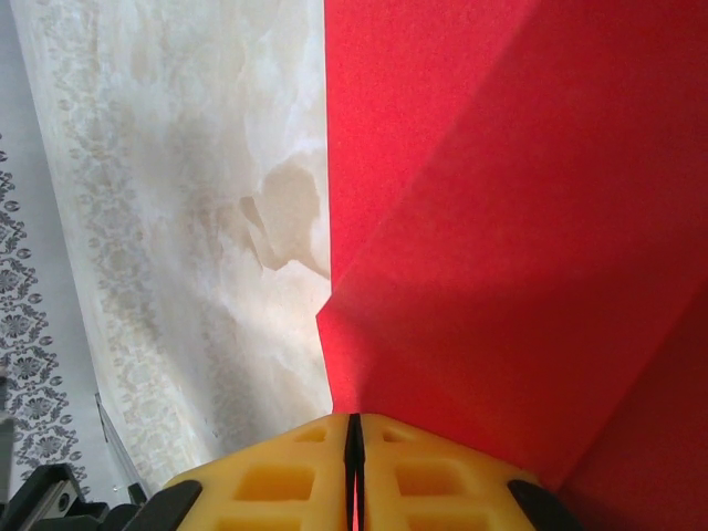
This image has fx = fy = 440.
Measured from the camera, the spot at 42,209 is 542 mm away.
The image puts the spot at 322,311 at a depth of 101 mm.
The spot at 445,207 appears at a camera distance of 66 mm.
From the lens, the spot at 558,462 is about 61 mm away.
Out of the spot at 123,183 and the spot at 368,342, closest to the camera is the spot at 368,342.
